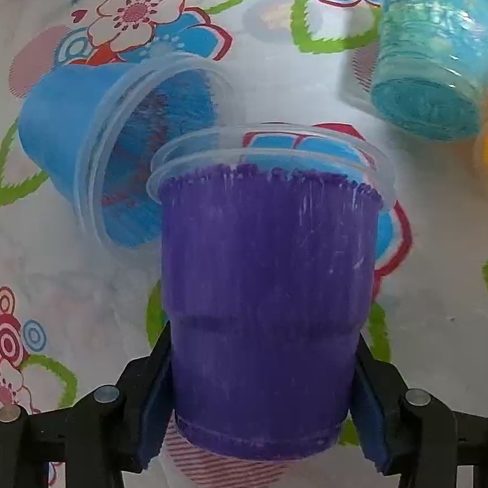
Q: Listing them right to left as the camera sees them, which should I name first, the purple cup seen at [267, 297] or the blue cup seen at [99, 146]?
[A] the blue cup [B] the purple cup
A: [B] the purple cup
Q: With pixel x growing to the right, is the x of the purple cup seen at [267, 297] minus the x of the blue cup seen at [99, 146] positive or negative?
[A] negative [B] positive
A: [B] positive
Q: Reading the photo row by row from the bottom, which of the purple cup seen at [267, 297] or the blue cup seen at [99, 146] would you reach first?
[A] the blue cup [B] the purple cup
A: [B] the purple cup
